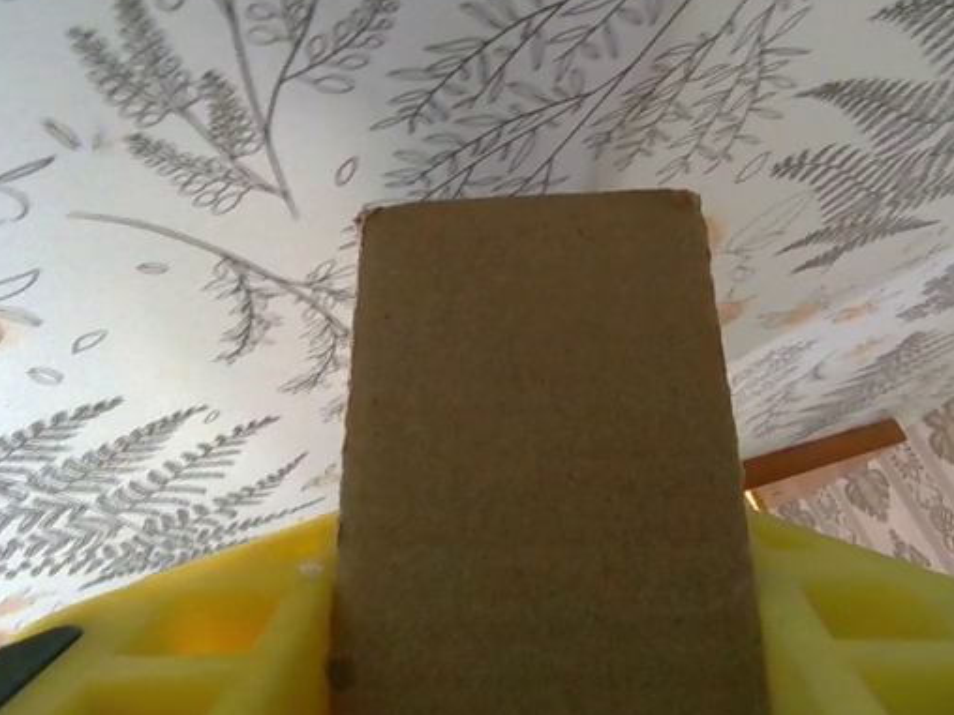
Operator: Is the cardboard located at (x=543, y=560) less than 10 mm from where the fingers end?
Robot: no
